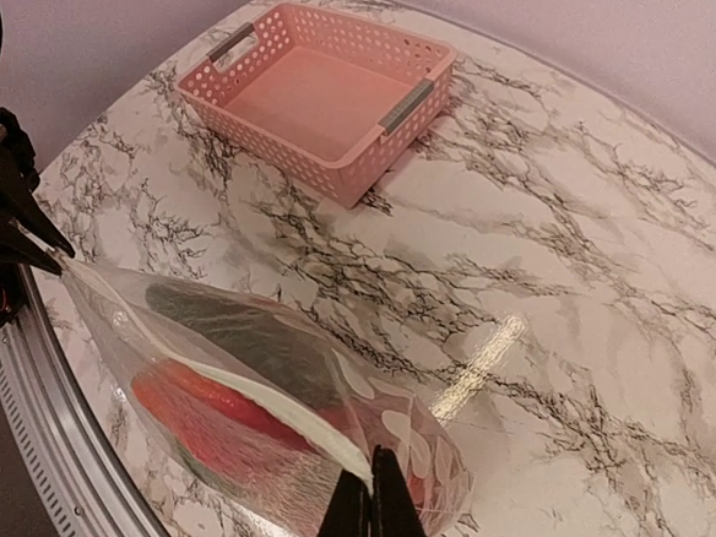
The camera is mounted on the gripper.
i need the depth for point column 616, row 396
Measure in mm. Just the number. 313
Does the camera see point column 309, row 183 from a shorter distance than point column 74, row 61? yes
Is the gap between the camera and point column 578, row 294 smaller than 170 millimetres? no
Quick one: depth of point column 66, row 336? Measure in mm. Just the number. 432
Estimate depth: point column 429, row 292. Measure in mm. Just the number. 385
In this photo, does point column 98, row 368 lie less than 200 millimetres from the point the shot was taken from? no
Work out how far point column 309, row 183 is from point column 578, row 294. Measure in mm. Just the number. 297
